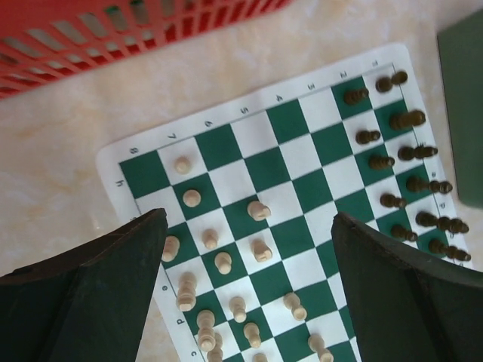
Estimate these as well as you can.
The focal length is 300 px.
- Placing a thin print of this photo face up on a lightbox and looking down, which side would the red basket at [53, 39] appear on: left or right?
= left
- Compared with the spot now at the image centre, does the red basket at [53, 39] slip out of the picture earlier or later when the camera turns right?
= earlier
